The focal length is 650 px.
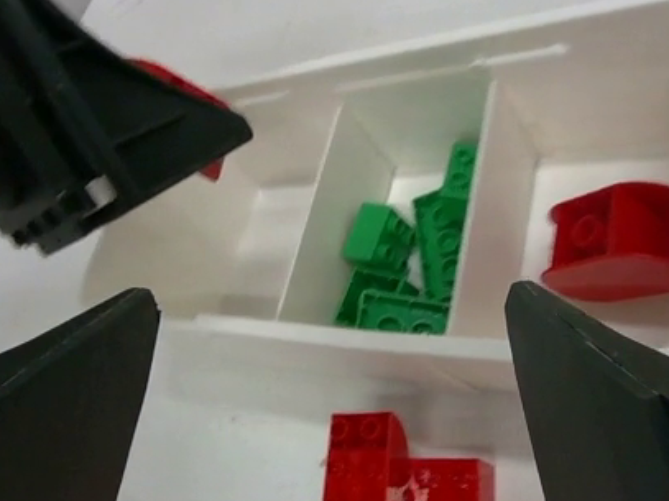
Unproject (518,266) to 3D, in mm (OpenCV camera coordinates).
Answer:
(87, 8, 304)

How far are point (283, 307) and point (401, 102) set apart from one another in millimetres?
117

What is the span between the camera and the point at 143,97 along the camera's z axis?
256 mm

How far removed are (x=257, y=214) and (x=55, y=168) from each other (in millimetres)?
230

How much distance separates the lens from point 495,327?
27.6cm

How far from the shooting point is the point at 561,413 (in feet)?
0.368

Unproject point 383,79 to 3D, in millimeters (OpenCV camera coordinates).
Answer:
(24, -83, 311)

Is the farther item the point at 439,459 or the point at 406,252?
the point at 406,252

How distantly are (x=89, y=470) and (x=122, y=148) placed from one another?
0.155 metres

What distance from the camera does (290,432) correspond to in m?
0.351

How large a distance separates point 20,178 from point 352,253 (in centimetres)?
15.9

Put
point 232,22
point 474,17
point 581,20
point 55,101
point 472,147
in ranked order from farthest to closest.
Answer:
point 232,22
point 474,17
point 472,147
point 581,20
point 55,101

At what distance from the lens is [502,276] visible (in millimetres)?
285

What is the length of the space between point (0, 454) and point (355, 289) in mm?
251

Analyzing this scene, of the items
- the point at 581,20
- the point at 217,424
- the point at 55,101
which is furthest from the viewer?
the point at 217,424

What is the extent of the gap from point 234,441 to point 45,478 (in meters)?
0.280

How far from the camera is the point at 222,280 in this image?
42.5cm

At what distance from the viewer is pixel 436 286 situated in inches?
12.69

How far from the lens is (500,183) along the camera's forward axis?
0.287 meters

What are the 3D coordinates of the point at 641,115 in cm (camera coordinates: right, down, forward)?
(13.6, -6.0, 27.9)

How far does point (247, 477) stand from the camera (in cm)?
35.4

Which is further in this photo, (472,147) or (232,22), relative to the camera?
(232,22)

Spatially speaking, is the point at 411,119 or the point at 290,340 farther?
the point at 411,119
